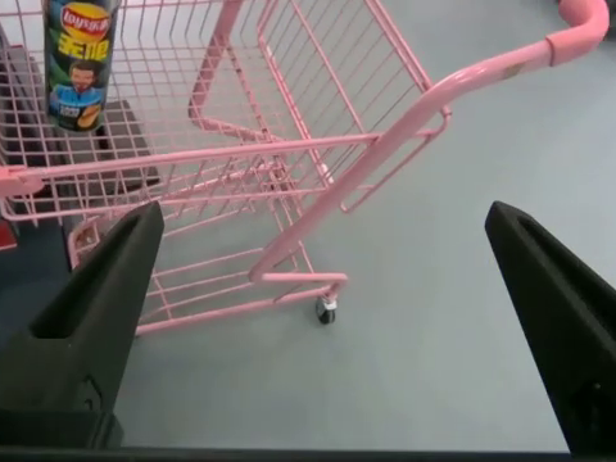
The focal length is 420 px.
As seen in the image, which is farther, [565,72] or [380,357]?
[565,72]

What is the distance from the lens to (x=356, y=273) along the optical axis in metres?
1.226

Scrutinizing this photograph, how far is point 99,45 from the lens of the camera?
0.426m

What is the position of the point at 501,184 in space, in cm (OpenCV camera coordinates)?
(69.7, -16.8, 155.6)

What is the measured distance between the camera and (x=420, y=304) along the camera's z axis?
1252 millimetres

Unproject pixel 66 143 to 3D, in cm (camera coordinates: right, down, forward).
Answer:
(-31.1, -11.3, 52.7)

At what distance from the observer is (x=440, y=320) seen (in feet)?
4.117

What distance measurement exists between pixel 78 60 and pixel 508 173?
1.518 meters

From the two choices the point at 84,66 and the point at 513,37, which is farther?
the point at 513,37

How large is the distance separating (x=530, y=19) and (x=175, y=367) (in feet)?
8.055

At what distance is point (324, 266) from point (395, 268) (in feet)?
0.753

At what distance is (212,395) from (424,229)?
0.806m

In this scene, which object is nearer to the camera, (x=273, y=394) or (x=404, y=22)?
(x=273, y=394)

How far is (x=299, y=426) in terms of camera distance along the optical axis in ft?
3.347

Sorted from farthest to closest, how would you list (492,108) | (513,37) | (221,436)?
1. (513,37)
2. (492,108)
3. (221,436)

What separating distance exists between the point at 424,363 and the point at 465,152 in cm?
79.2

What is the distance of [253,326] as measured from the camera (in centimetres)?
108.1

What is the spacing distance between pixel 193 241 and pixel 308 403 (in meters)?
0.507

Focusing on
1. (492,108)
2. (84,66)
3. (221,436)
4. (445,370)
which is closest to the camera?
(84,66)

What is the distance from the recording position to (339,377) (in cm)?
109.6

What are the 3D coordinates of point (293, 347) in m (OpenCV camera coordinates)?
(-0.039, 0.302, 1.092)

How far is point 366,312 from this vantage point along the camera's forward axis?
3.907ft

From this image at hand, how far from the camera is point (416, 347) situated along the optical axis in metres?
1.198
